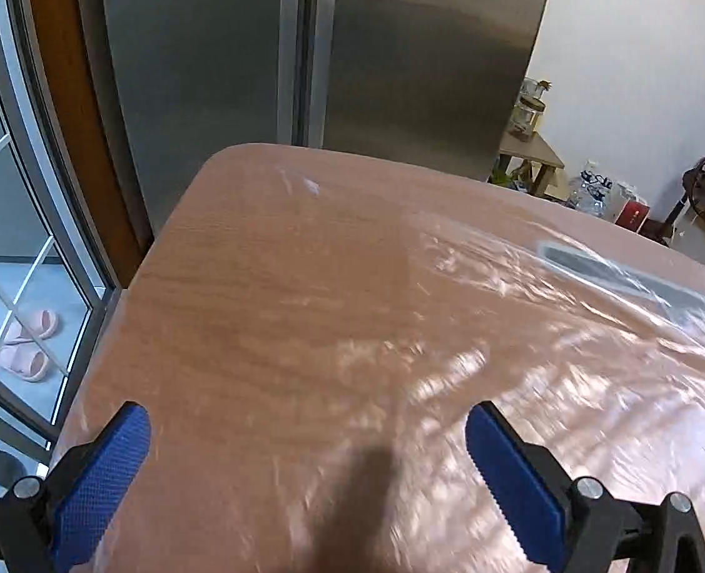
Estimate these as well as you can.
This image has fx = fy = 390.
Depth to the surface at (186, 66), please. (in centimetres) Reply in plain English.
Relative to the camera, the surface at (186, 66) sits at a depth of 61.6 centimetres.
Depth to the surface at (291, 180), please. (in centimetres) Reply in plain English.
Relative to the camera, the surface at (291, 180) sits at a depth of 22.3 centimetres.
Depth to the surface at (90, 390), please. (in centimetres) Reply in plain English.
Relative to the camera, the surface at (90, 390) sits at a depth of 12.3 centimetres.
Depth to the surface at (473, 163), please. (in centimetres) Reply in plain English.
Relative to the camera, the surface at (473, 163) sits at a depth of 87.2 centimetres.
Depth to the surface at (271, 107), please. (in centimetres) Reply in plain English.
Relative to the camera, the surface at (271, 107) sits at a depth of 69.4 centimetres.
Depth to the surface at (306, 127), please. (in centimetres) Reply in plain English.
Relative to the camera, the surface at (306, 127) sits at a depth of 73.8 centimetres.
